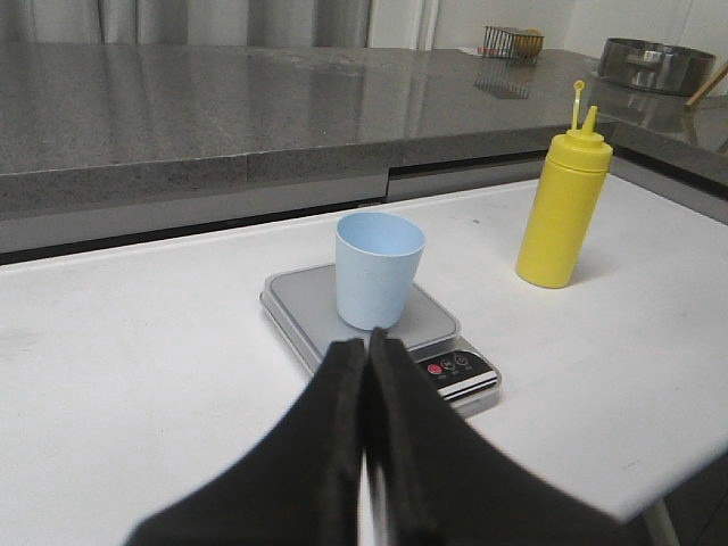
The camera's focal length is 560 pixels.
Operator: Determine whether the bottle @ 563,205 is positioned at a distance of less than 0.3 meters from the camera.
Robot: No.
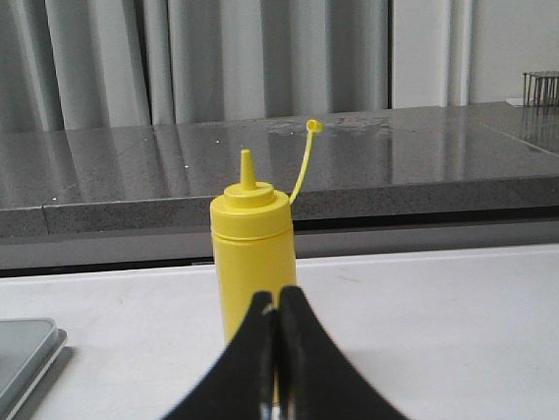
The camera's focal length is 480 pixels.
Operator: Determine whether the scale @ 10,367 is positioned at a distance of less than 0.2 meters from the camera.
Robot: No.
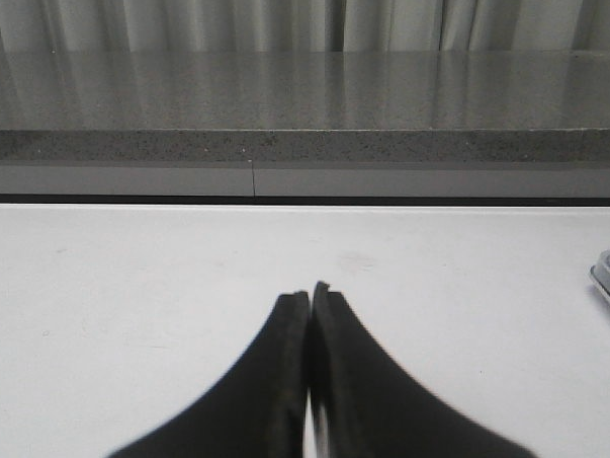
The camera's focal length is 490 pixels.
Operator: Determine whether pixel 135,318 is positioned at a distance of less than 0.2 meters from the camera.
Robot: No.
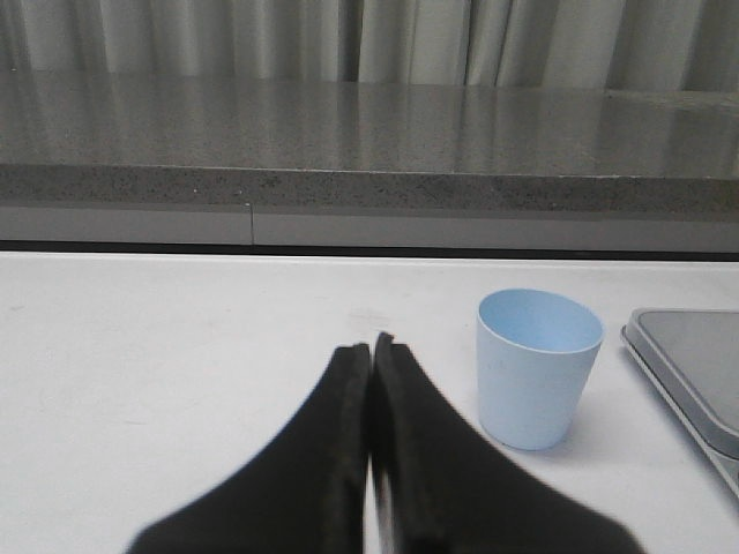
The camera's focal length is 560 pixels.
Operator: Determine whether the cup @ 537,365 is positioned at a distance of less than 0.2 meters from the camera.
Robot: No.
